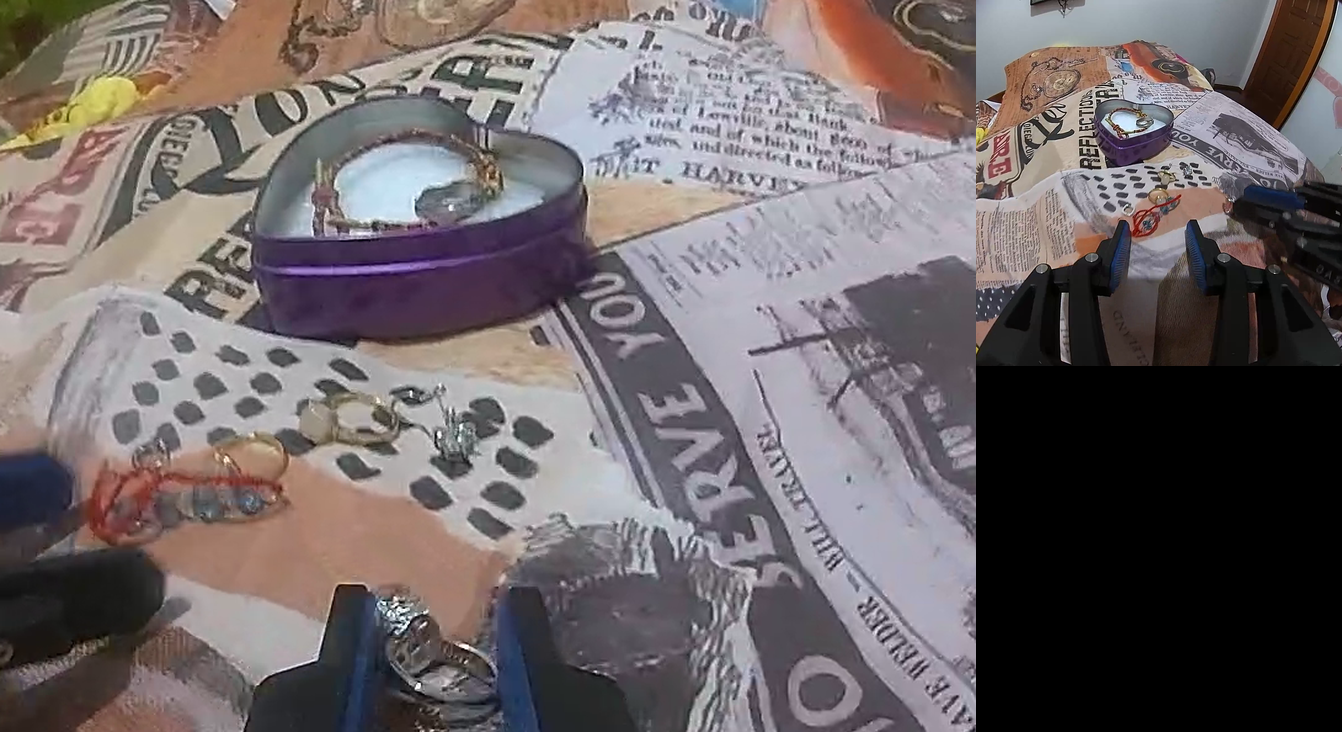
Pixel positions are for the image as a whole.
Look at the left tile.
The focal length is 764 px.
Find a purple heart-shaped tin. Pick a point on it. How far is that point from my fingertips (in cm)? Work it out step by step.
Where the fingertips would meet: pixel (429, 634), depth: about 12.9 cm
Purple heart-shaped tin: pixel (417, 282), depth: about 20.4 cm
Ahead = object depth - fingertip depth = 20.4 - 12.9 = 7.5 cm
Right of the fingertips: about -0.2 cm
Down from the fingertips: about -7.5 cm
Straight-line distance = sqrt(ahead^2 + right^2 + down^2) = sqrt(7.5^2 + (-0.2)^2 + (-7.5)^2) = 10.6 cm
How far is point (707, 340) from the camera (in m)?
0.194
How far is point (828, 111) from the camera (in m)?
0.266
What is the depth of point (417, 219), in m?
0.221
